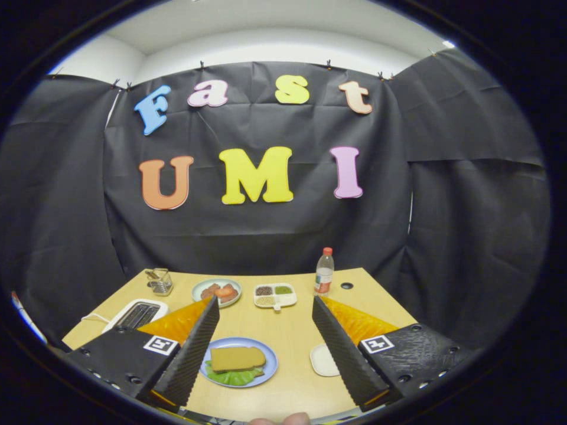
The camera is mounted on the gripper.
What's the camera's distance to the spot at pixel x=277, y=161, in cm? A rough figure will do. Leave out the unit.
=> 91
Depth estimate for the bottle near x=324, y=273, please. Use cm. A rough figure will do. Leave out the unit.
=> 63
Give the depth of the spot at pixel x=283, y=145 relative to the camera. Use cm. A rough figure will do. Leave out the unit.
=> 90
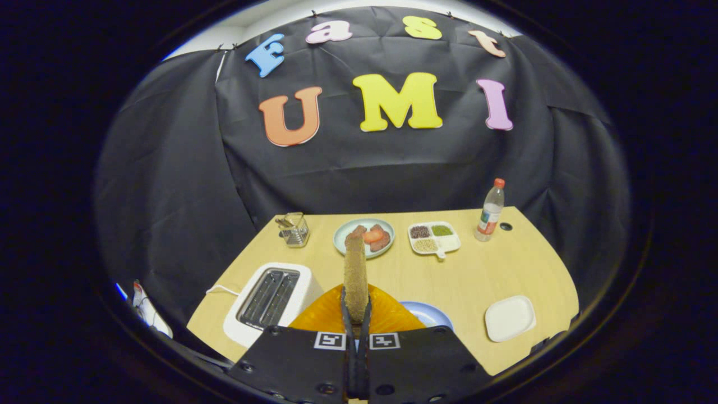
What's the camera's distance to the pale blue plate near x=429, y=314, in cm? A rough figure will do. Leave out the unit.
=> 30
Depth estimate for the white divided dish near x=434, y=238, please. Use cm. A rough figure will do. Leave out the unit.
=> 54
Give the depth of the spot at pixel x=372, y=92 relative to the camera. Use cm. A rough figure will do. Leave out the unit.
=> 62
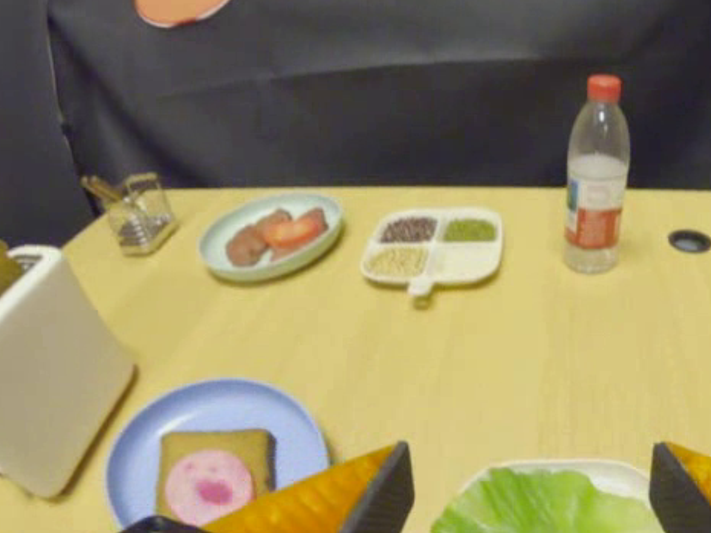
What's the camera's distance to the spot at pixel x=181, y=374, in cm? A rough figure will do. Leave out the unit.
=> 49
Depth estimate for the white divided dish near x=433, y=252, please. Use cm. A rough figure will do. Leave out the unit.
=> 57
Give the depth of the pale green plate near x=271, y=235 relative to the camera. Use cm. A rough figure will do. Leave out the unit.
=> 66
